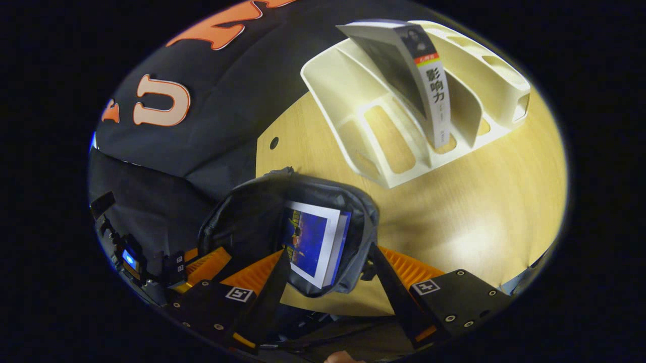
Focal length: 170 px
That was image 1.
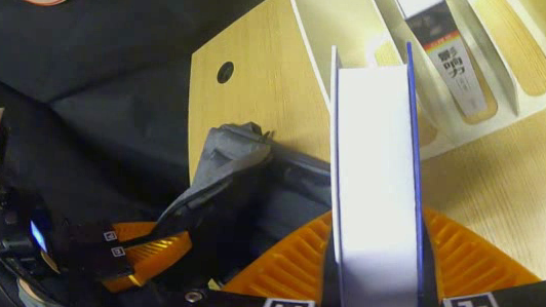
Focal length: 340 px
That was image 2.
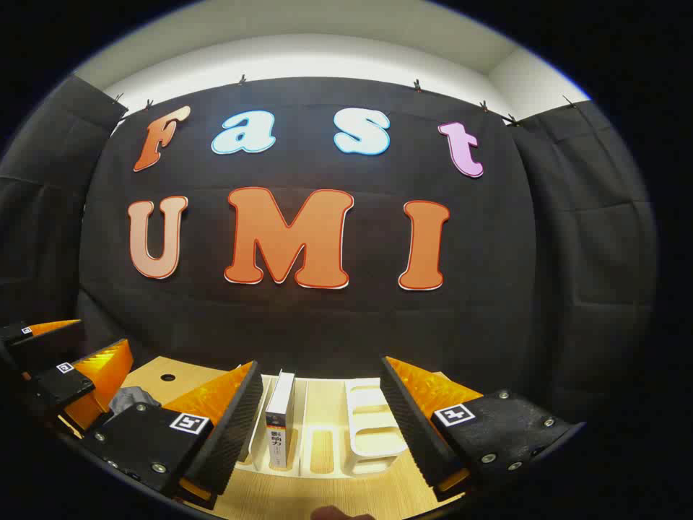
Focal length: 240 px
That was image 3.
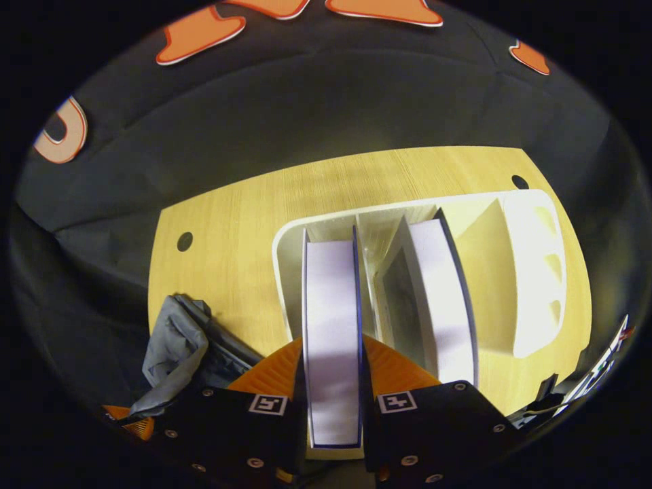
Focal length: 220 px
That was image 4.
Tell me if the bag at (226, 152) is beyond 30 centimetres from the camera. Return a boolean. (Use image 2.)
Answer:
true
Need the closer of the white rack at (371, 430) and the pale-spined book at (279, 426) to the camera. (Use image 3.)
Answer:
the pale-spined book
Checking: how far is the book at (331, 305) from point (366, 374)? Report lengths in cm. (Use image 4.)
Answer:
5.0 centimetres
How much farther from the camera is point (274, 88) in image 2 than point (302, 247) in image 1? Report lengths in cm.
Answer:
28.8 centimetres
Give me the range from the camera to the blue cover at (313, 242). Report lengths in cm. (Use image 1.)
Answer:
27.3 centimetres
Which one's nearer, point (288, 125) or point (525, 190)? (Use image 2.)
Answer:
point (525, 190)
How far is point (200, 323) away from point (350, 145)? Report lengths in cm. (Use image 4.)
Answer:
49.4 centimetres
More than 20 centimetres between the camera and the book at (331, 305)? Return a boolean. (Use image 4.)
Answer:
false
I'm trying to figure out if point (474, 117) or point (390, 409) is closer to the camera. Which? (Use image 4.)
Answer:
point (390, 409)
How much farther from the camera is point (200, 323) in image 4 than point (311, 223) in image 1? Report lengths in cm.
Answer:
4.7 centimetres
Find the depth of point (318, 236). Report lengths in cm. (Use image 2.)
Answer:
13.2 centimetres
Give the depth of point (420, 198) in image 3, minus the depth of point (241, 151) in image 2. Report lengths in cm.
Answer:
10.4 centimetres
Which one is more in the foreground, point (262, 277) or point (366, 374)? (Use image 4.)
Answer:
point (366, 374)
